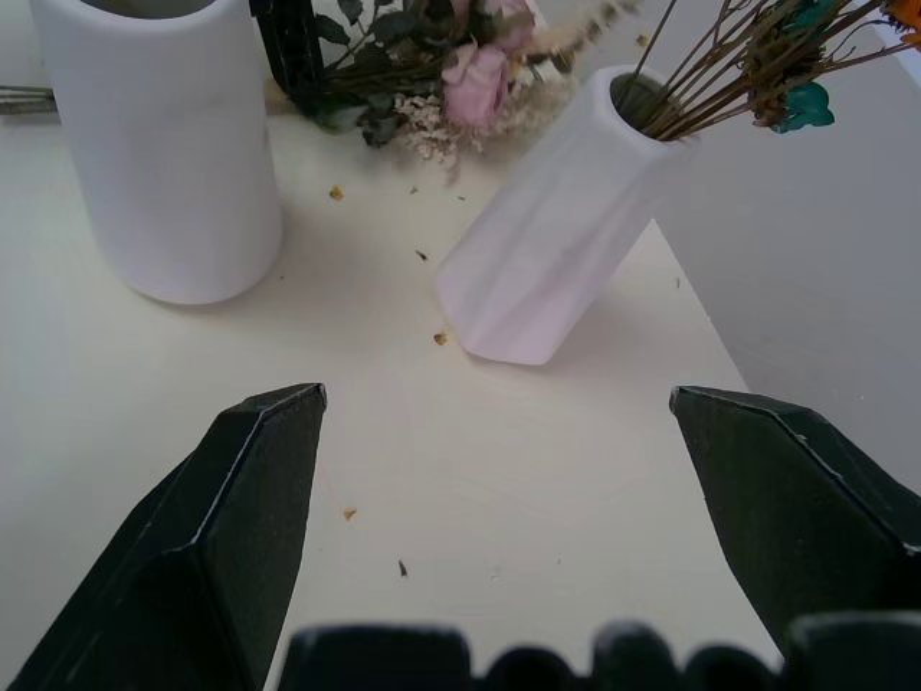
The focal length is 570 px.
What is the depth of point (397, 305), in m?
0.31
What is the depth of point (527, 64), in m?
0.35
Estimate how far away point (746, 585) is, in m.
0.08
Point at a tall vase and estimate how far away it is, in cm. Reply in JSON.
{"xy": [554, 245], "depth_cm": 22.5}
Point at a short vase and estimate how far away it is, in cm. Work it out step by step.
Position in the image: (160, 146)
Endpoints: (73, 157), (268, 134)
Size in the image = sqrt((268 - 73)**2 + (157 - 134)**2) = 196 px
Physical size ~ 6.8 cm
Depth = focal length * physical size / size in the image = 570 * 6.8 / 196 = 19.8 cm
